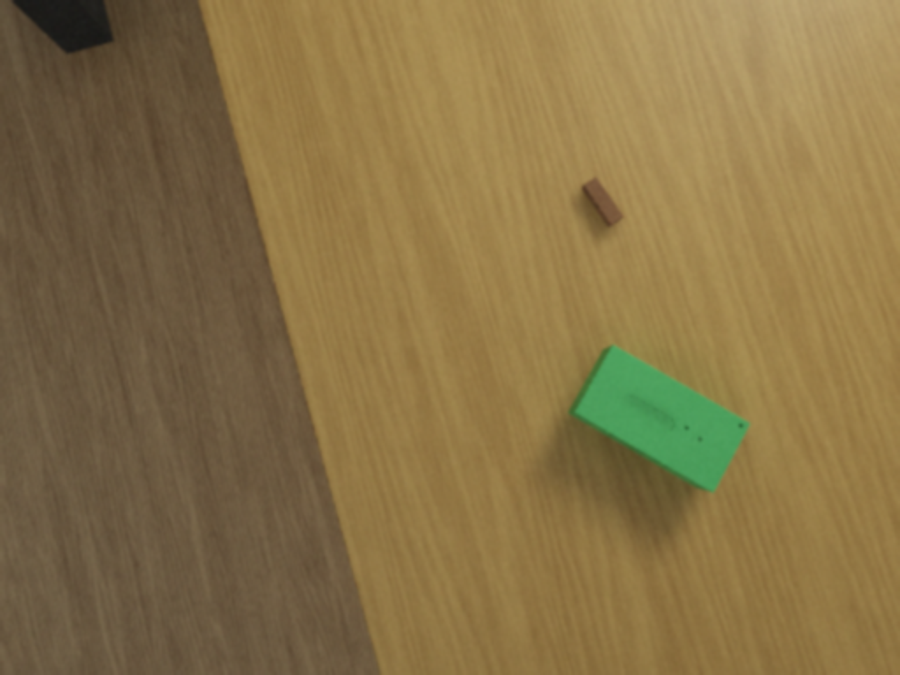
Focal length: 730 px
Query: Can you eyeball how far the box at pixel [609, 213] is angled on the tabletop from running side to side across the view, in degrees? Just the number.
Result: 57
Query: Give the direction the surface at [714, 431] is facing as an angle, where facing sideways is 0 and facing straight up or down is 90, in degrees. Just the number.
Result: 90
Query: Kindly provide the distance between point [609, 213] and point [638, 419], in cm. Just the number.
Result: 27
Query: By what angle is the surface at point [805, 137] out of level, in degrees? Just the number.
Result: 0
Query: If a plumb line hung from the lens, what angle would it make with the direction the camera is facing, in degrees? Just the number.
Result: 6
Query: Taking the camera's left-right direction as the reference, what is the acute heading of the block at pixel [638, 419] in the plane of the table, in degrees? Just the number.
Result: 30
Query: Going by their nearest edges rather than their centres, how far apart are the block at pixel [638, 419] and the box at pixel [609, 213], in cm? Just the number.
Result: 16
